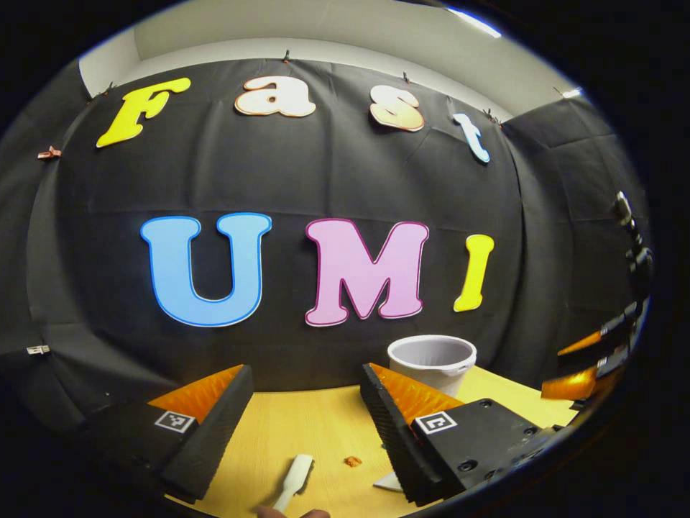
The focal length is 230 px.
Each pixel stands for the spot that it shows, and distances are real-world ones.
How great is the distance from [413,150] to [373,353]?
628 millimetres

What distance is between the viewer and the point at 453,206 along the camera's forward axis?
57.8 cm

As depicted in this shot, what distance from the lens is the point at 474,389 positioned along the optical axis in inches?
21.51

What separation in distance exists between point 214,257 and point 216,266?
21 millimetres

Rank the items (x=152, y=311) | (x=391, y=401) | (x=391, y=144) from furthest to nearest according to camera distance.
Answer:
(x=391, y=144)
(x=152, y=311)
(x=391, y=401)

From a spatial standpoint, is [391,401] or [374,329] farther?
[374,329]

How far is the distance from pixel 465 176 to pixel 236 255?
67.4 cm

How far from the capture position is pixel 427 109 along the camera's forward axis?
58.0 centimetres

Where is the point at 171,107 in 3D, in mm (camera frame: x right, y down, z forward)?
(-443, -489, 357)

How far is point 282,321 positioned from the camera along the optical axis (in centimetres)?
47.5

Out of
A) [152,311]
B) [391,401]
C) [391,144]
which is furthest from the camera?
[391,144]

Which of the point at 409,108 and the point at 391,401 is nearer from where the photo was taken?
the point at 391,401

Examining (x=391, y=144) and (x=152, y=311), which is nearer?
(x=152, y=311)

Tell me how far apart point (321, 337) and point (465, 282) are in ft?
1.452

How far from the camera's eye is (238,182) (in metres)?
0.427

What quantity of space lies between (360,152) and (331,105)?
18.7 centimetres

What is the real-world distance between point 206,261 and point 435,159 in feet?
2.176

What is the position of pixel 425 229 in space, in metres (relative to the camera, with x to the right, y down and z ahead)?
(0.206, -0.083, 0.556)

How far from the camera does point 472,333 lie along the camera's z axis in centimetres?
64.9

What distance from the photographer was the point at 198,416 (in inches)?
2.33

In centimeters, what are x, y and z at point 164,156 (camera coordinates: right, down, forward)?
(-41.0, -28.6, 36.5)

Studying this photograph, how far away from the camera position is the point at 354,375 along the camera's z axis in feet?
1.857

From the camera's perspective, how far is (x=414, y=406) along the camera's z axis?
3.27 inches
